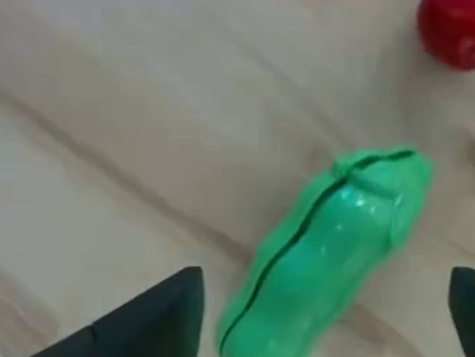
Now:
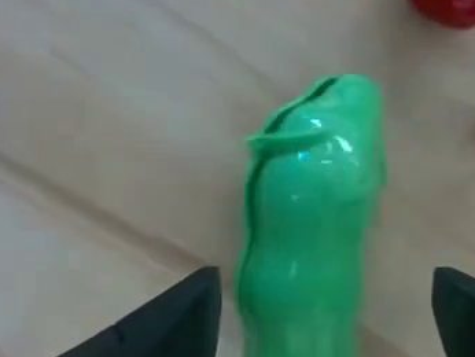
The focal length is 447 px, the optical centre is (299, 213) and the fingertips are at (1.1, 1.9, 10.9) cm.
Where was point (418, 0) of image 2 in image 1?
[432, 46]
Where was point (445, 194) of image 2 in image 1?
[440, 201]
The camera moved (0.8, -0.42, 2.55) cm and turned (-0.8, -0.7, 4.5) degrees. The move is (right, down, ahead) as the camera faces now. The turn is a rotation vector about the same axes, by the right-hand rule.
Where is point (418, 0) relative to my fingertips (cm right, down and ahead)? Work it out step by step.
In image 1: (432, 46)
Lens distortion: small
Without the rotation = (432, 46) rotated by (0.8, 0.7, -4.5) degrees = (425, 28)
Parallax in y = 28 - 0 = 28 px
Pixels from centre = 28 - 213 = -185 px
Depth = (focal length × move down - pixels from centre × move ahead) / parallax = (447 × (-0.42) - (-185) × 2.55) / 28 = (-187.74 - (-471.75)) / 28 = 284.01 / 28 = 10.1 cm
Right of the camera = (x - centre x) × depth / focal length = (418 - 299) × 10.1 / 447 = 2.7 cm
Down from the camera = (y - centre y) × depth / focal length = (0 - 213) × 10.1 / 447 = -4.8 cm
Offset = (right, down, depth) - fingertips = (2.7, -4.8, 10.1) - (1.1, 1.9, 10.9) = (1.6, -6.7, -0.8) cm
If I closed now, would that point be between the fingertips? no
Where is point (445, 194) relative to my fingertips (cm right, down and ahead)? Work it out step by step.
In image 1: (440, 201)
Lens distortion: small, but there's too little parallax to triangulate reliably
Depth by eye ≈ 11.7 cm
Right of the camera = (x - centre x) × depth / focal length = (445 - 299) × 11.7 / 447 = 3.8 cm
Down from the camera = (y - centre y) × depth / focal length = (194 - 213) × 11.7 / 447 = -0.5 cm
Offset = (right, down, depth) - fingertips = (3.8, -0.5, 11.7) - (1.1, 1.9, 10.9) = (2.7, -2.4, 0.8) cm
If I closed now, would that point be between the fingertips? no
